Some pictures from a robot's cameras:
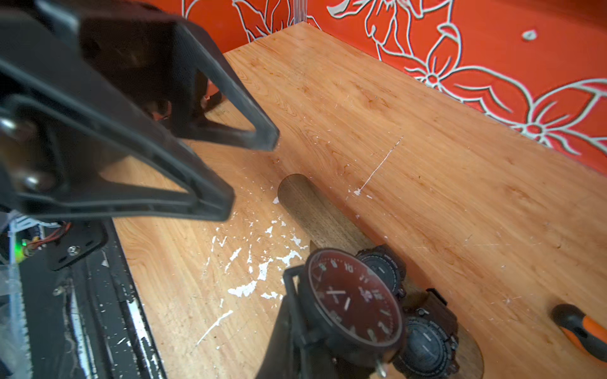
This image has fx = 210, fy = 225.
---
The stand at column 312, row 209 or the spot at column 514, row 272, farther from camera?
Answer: The spot at column 514, row 272.
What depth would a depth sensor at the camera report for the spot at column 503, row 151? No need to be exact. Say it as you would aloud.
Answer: Forty-two centimetres.
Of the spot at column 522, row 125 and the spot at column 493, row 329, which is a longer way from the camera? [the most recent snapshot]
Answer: The spot at column 522, row 125.
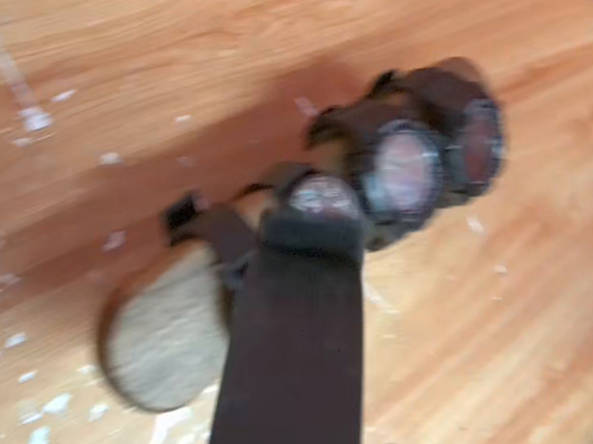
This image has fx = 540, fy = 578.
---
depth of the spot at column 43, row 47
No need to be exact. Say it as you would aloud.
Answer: Twenty-nine centimetres.
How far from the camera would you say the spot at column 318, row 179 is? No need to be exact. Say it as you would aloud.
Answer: Twenty-four centimetres.
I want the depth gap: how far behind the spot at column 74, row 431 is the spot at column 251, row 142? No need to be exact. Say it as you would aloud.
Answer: Eight centimetres.
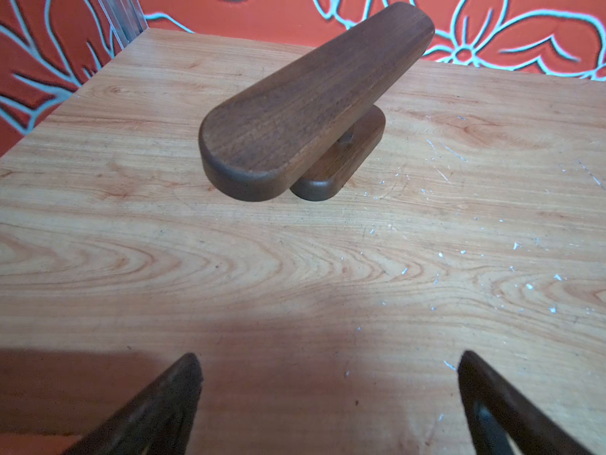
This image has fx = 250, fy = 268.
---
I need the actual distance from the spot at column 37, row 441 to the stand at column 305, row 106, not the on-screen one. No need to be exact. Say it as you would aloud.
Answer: Twenty centimetres.
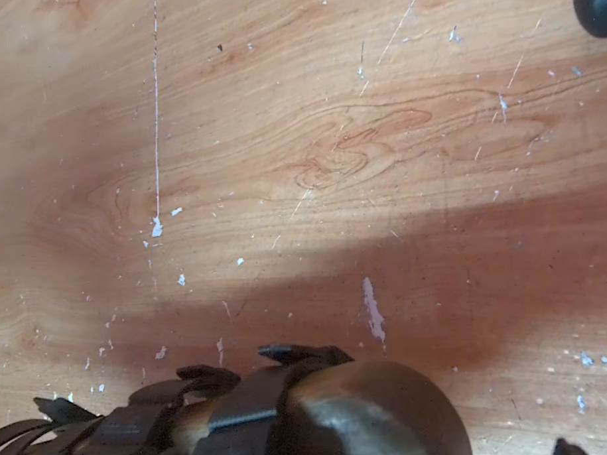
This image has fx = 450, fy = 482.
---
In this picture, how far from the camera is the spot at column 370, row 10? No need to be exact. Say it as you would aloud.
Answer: Twenty-four centimetres.
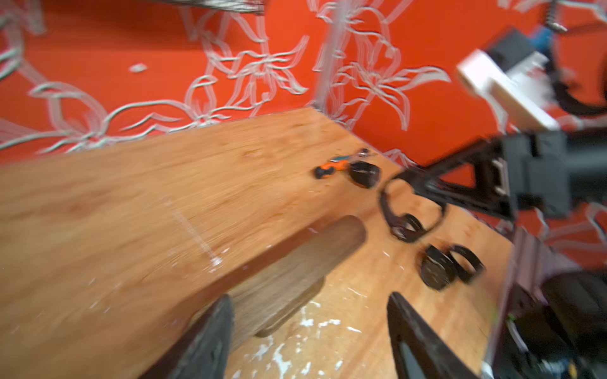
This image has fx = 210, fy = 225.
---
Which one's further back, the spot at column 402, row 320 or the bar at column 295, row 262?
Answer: The bar at column 295, row 262.
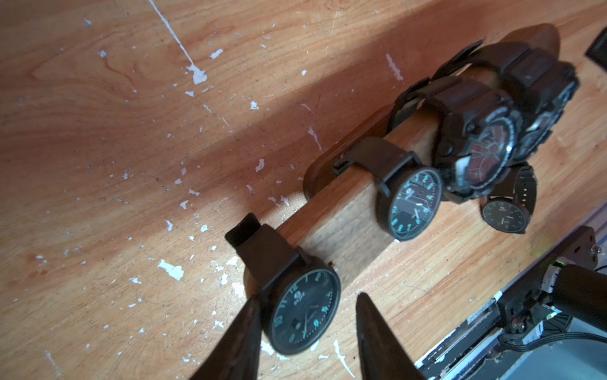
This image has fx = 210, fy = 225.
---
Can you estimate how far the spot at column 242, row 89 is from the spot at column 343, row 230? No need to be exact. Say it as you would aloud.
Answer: Thirteen centimetres.
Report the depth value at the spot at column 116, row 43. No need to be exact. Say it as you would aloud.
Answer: Fourteen centimetres.
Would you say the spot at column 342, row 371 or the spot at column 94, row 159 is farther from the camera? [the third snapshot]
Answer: The spot at column 94, row 159.
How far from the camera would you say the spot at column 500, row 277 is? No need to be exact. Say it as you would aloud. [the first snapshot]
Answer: Thirty centimetres.
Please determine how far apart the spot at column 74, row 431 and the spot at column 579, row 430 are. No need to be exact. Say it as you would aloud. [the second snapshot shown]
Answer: Thirty-two centimetres.
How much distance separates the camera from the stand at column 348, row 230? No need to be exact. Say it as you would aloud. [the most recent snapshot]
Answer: Eleven centimetres.
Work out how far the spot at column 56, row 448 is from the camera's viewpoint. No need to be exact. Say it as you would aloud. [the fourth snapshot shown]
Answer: Eighteen centimetres.
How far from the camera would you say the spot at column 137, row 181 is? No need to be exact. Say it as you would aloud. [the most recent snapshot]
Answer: Fifteen centimetres.
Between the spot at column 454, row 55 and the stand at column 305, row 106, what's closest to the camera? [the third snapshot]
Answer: The stand at column 305, row 106.
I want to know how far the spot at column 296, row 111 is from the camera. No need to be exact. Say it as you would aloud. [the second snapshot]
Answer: Thirty-six centimetres.
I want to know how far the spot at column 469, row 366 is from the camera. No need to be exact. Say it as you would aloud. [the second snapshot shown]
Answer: Thirty-six centimetres.
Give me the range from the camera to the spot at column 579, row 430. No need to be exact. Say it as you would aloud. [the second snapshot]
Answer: Thirty-nine centimetres.
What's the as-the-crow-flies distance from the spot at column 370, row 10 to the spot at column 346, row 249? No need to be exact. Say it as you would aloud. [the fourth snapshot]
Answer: Twelve centimetres.
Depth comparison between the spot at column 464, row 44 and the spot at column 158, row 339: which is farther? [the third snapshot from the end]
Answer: The spot at column 158, row 339.
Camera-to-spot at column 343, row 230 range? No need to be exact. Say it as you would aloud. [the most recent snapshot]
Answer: Eleven centimetres.
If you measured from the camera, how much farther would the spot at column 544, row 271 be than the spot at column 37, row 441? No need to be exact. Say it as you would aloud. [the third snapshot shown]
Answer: Four centimetres.
